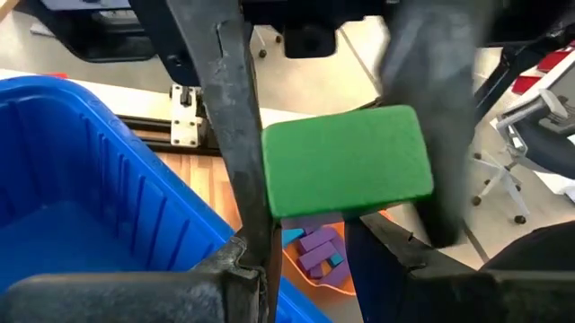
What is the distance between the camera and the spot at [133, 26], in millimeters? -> Somewhere near 119 mm.
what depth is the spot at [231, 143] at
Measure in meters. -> Around 0.067 m.
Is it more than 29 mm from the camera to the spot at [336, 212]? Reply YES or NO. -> YES
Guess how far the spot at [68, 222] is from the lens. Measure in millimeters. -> 399 mm or so.
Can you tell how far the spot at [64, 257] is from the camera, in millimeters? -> It's about 373 mm away.
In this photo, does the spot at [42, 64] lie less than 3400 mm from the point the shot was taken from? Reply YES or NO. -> YES
